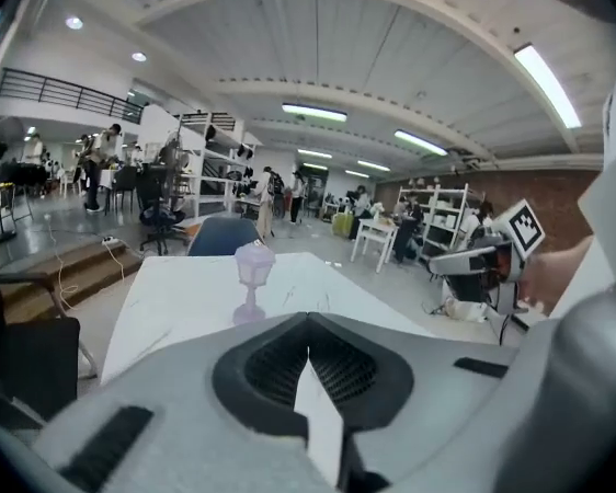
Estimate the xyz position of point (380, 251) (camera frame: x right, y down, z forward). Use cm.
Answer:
(189.8, 14.8, 412.5)

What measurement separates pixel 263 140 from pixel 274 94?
285.8cm

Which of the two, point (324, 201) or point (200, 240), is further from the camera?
point (324, 201)

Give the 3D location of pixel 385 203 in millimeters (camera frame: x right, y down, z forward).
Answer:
(2625, -1434, 5179)

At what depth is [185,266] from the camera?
1.588 ft

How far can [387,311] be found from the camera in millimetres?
489

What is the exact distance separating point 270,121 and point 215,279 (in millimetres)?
5060

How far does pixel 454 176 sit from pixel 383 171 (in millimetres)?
2229

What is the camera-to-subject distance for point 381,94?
193.5 centimetres

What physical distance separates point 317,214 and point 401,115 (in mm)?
3829

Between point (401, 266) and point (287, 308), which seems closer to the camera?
point (287, 308)

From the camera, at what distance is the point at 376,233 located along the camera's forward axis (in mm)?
2970

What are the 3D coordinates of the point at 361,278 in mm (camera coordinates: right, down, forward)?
(820, 508, 2494)

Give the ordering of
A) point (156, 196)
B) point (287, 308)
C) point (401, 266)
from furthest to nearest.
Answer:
point (401, 266), point (156, 196), point (287, 308)

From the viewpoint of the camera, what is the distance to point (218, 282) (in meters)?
0.464

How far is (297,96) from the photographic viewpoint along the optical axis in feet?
7.654

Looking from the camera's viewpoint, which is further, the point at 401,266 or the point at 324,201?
the point at 324,201

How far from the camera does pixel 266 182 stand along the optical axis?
281.5 centimetres

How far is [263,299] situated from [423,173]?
5.752m

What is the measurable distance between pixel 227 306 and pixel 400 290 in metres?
2.554

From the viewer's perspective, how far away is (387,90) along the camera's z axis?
1.781 metres

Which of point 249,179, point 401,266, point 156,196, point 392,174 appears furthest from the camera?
point 392,174

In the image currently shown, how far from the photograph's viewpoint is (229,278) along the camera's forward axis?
0.493 meters
